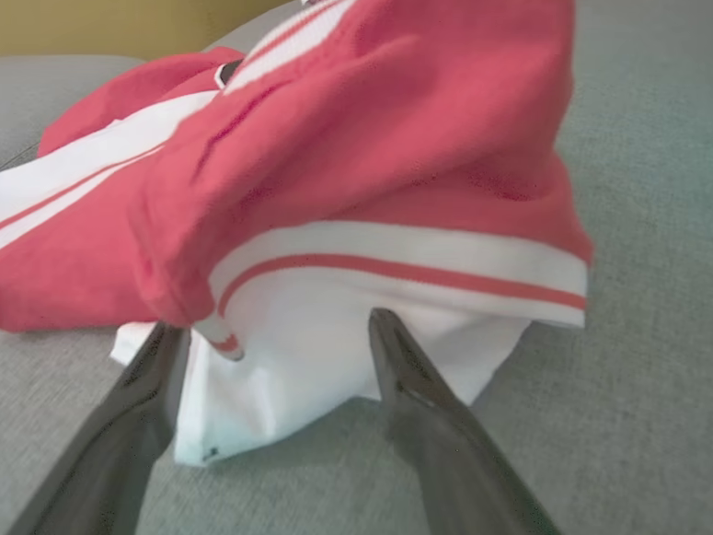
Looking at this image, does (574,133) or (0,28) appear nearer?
(574,133)

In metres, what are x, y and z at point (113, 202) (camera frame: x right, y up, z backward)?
(-0.089, 0.024, -0.153)

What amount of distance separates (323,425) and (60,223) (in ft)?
0.400

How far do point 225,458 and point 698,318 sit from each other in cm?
16.2

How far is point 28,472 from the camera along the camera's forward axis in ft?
0.417

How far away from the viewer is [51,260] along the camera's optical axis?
0.481 ft

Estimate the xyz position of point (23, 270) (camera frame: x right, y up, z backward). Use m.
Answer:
(-0.121, -0.001, -0.145)

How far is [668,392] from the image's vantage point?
14.7 cm

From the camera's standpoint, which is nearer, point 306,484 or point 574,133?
point 306,484

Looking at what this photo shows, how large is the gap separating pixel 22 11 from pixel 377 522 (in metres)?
1.025

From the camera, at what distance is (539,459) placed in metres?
0.131

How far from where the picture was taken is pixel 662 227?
197 mm

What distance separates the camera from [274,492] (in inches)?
4.81

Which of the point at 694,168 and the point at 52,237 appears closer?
the point at 52,237

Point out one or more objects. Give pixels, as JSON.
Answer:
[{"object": "garment", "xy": [331, 122]}]

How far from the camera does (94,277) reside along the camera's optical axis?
0.475ft

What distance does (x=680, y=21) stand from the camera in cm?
34.5

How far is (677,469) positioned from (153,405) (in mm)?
137
